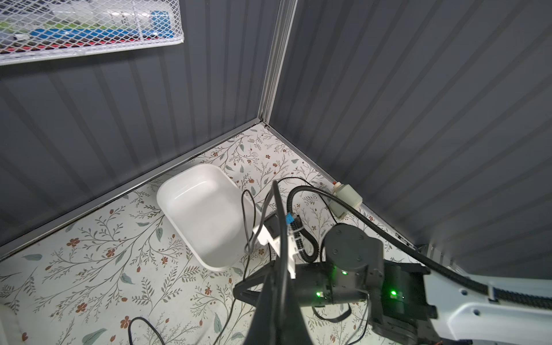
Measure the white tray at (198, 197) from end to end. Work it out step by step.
Real size ≈ 24.3 cm
Edge pixels: (180, 173), (242, 256)
Apparent size = √((242 - 180)² + (256 - 173)²) = 104 px
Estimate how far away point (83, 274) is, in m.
0.37
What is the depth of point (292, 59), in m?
0.63
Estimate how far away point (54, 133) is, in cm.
34.3
